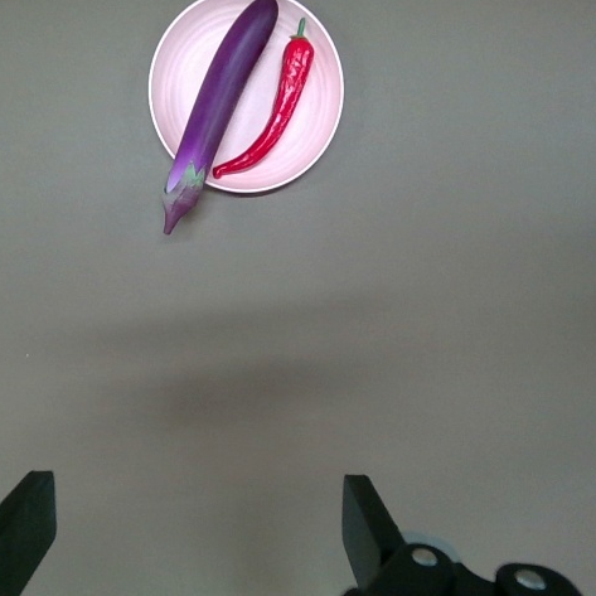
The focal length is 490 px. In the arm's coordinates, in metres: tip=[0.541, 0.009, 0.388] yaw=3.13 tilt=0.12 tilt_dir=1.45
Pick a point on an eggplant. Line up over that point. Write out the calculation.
Eggplant: pixel (217, 106)
Spot straight below the gripper: (227, 282)
Error right in the image: about -0.005 m
Error up in the image: about 0.181 m
Image right, in the arm's axes = (cos(yaw), sin(yaw)) = (cos(3.13), sin(3.13)) = (-1.000, 0.012)
Image up, in the arm's axes = (-sin(yaw), cos(yaw)) = (-0.012, -1.000)
Move = error right * image right + error up * image up = -0.005 * (-1.000, 0.012) + 0.181 * (-0.012, -1.000) = (0.003, -0.181) m
New position = tip + move = (0.541, 0.009) + (0.003, -0.181) = (0.544, -0.172) m
Distance to move = sqrt(0.003^2 + (-0.181)^2) = 0.181 m
Lined up already (within 0.02 m)? 0.181 >= 0.02, so no
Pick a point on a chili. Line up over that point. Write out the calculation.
Chili: pixel (276, 111)
Spot straight below the gripper: (227, 282)
Error right in the image: about 0.054 m
Error up in the image: about 0.180 m
Image right, in the arm's axes = (cos(yaw), sin(yaw)) = (cos(3.13), sin(3.13)) = (-1.000, 0.012)
Image up, in the arm's axes = (-sin(yaw), cos(yaw)) = (-0.012, -1.000)
Move = error right * image right + error up * image up = 0.054 * (-1.000, 0.012) + 0.180 * (-0.012, -1.000) = (-0.056, -0.179) m
New position = tip + move = (0.541, 0.009) + (-0.056, -0.179) = (0.485, -0.170) m
Distance to move = sqrt((-0.056)^2 + (-0.179)^2) = 0.188 m
Lined up already (within 0.02 m)? 0.188 >= 0.02, so no
